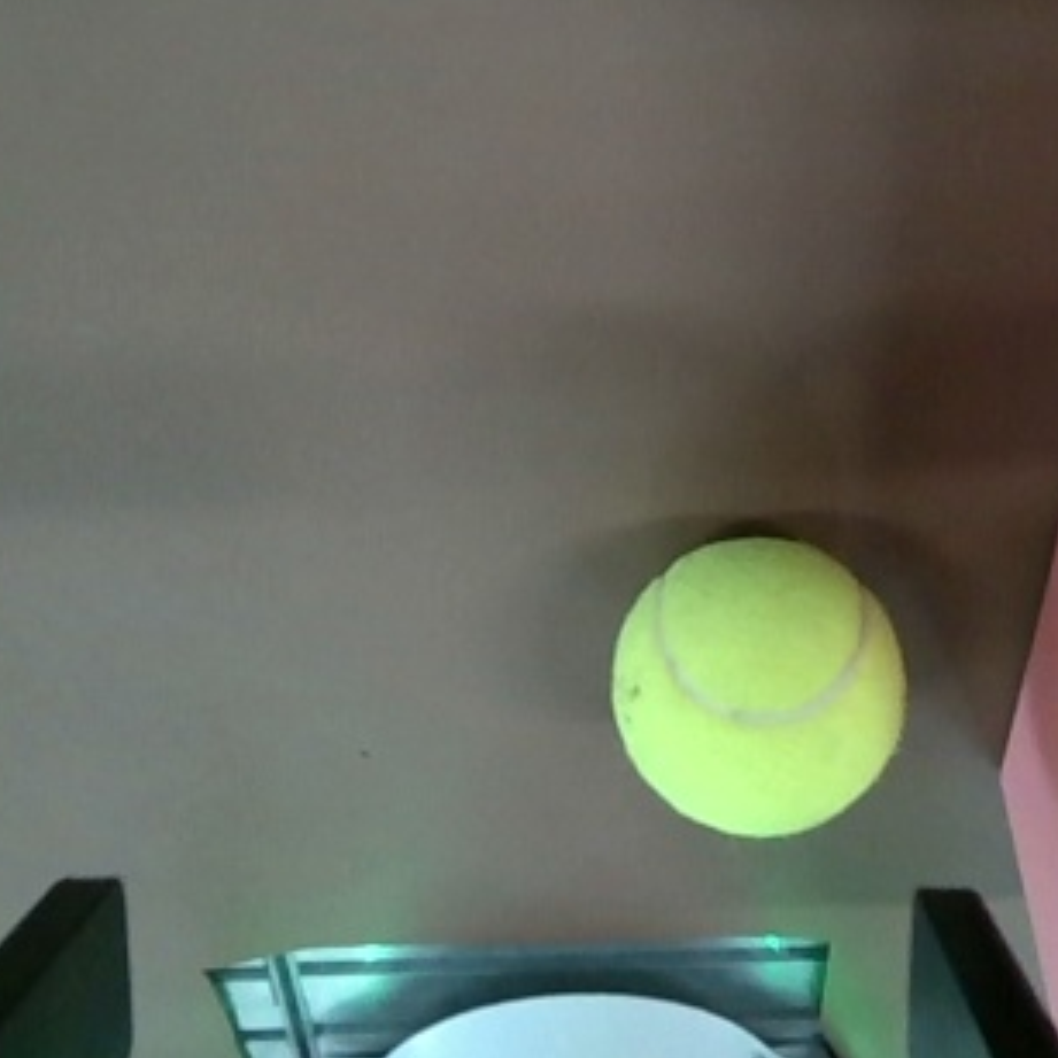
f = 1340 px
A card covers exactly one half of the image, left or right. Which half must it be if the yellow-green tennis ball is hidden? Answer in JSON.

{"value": "right"}

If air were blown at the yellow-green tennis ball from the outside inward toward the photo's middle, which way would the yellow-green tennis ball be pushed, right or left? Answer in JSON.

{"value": "left"}

